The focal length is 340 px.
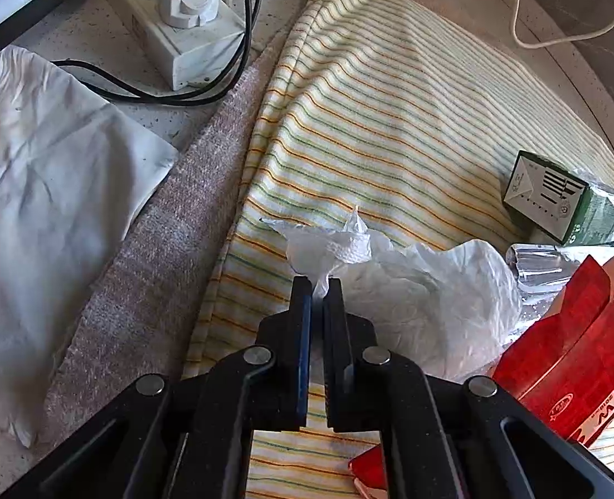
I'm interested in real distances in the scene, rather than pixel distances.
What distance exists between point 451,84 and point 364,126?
3.99 inches

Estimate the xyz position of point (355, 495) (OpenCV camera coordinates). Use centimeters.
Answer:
(2.2, 12.2, 13.5)

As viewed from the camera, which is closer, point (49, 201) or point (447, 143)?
point (49, 201)

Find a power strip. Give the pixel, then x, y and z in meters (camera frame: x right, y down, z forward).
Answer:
[195, 51], at (-0.061, -0.104, 0.155)

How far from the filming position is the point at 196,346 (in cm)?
13.4

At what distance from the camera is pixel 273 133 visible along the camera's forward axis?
0.172 metres

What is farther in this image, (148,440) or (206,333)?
(206,333)

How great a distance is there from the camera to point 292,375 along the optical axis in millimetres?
83

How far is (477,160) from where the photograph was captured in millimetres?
214

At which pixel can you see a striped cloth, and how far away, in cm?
(401, 117), 19.9 cm

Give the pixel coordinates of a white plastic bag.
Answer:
(415, 296)

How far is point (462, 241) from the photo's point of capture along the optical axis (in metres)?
0.191

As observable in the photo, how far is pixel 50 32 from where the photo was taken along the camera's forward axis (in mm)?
152

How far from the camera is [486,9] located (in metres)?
0.351

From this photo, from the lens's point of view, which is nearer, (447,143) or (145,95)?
(145,95)

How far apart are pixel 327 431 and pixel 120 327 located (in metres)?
0.100

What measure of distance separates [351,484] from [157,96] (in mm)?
224

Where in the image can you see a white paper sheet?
(17, 195)

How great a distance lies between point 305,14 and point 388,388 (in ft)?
0.754

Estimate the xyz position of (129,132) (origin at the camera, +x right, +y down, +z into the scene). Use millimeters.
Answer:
(-92, -57, 152)

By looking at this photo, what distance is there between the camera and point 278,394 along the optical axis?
7.9 cm
